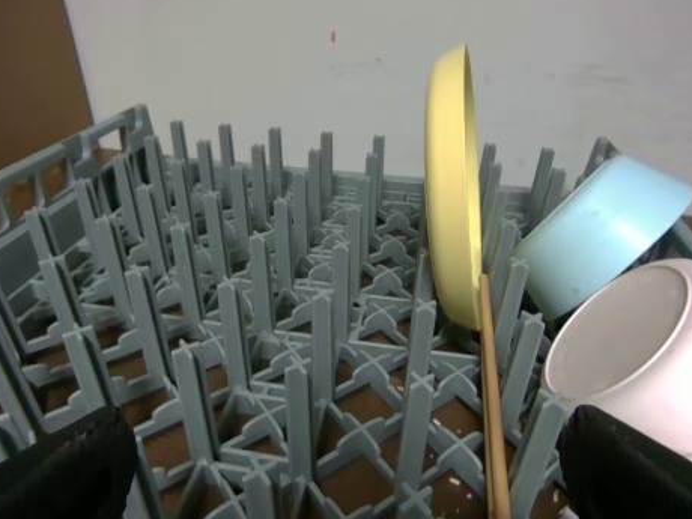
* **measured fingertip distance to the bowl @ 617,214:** 241 millimetres
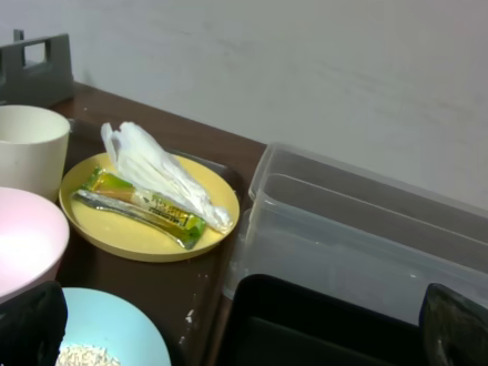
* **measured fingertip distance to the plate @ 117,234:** 276 millimetres
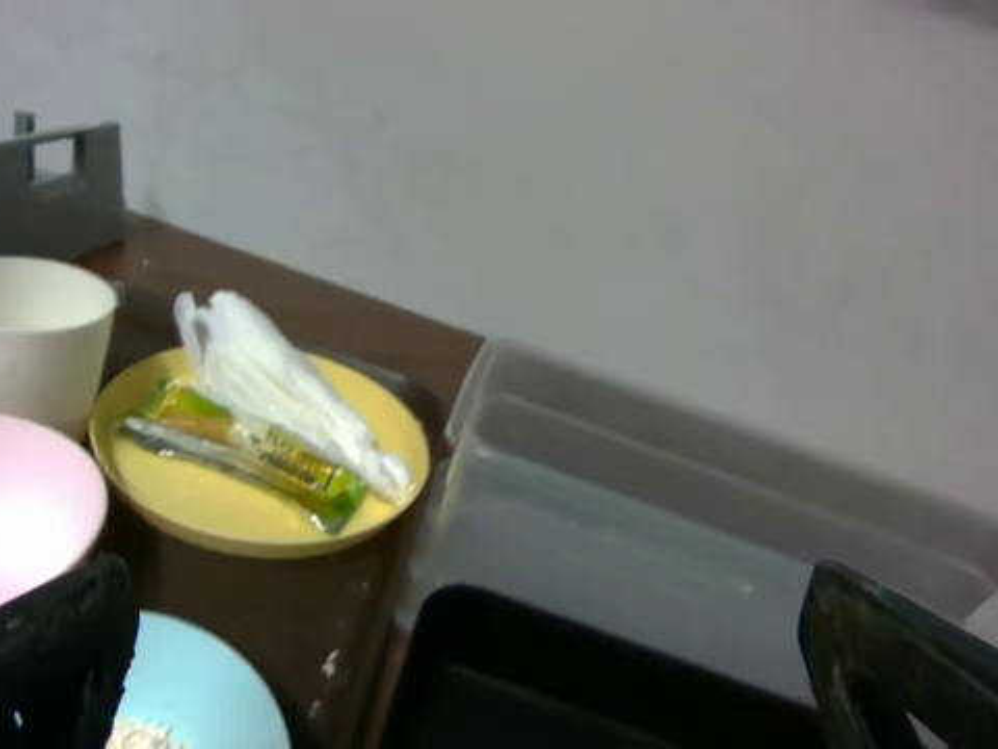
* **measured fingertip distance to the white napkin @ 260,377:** 348 millimetres
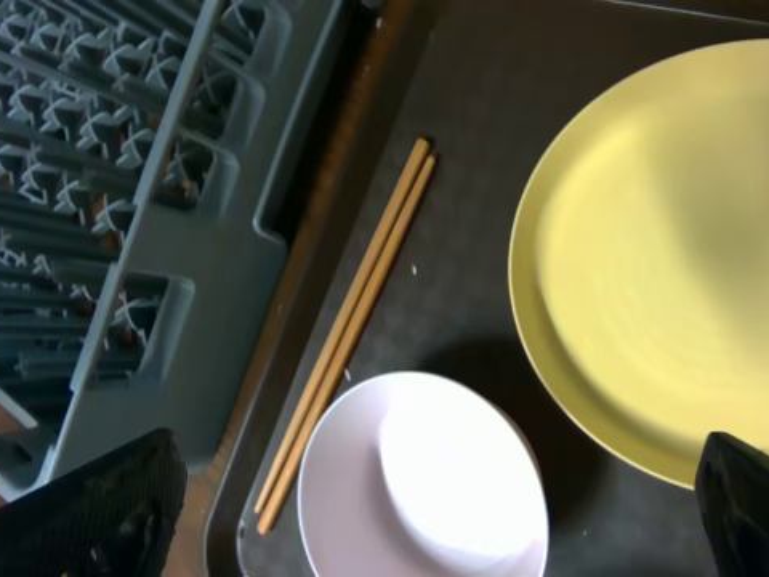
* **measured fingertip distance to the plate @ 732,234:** 195 millimetres
